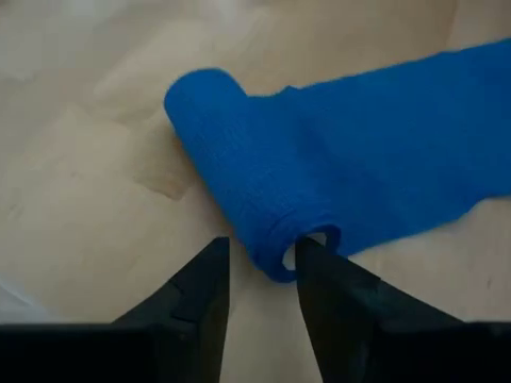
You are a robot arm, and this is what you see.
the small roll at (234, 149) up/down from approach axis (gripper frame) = 27 mm up
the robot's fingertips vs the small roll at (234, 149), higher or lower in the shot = lower
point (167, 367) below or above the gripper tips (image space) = below
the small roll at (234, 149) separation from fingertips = 43 mm
